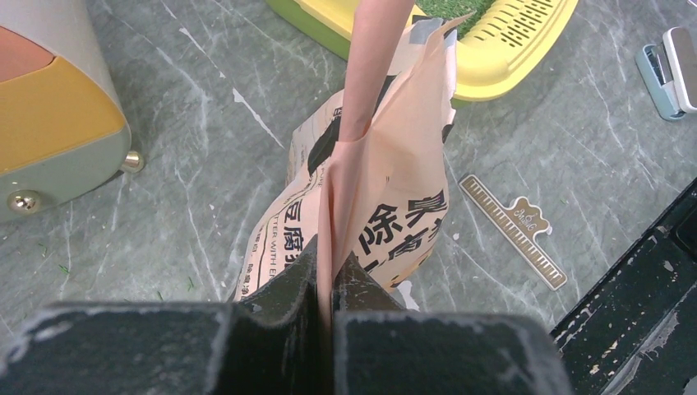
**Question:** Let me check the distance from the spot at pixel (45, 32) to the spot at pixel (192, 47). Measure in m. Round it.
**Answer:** From the spot at pixel (45, 32) to the spot at pixel (192, 47) it is 0.23 metres.

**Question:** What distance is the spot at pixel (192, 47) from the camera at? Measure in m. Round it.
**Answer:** The distance from the camera to the spot at pixel (192, 47) is 0.44 metres.

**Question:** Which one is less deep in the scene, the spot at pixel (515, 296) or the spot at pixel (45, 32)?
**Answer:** Measured from the camera, the closer of the spot at pixel (515, 296) and the spot at pixel (45, 32) is the spot at pixel (45, 32).

